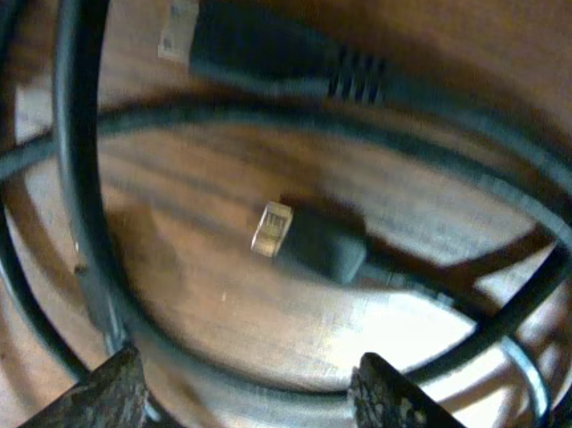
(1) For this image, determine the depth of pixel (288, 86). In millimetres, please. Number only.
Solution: 86
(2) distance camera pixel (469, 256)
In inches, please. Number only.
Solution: 4.4
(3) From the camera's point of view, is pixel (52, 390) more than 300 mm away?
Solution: No
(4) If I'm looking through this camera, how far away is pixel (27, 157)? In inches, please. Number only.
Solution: 3.9
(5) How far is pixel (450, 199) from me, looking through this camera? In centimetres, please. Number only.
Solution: 10.7
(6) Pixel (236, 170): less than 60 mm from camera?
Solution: No
